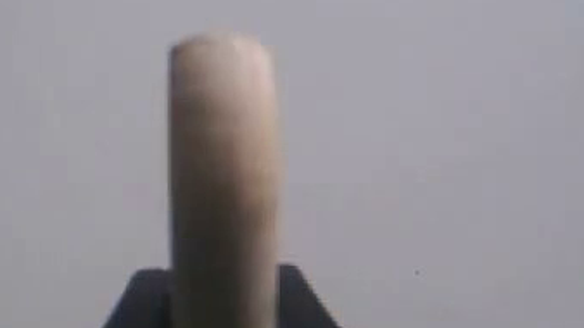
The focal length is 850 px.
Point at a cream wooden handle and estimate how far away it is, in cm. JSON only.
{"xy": [223, 163], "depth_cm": 8.1}
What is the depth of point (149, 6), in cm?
51.5
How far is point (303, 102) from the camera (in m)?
0.548
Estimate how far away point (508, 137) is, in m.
0.576
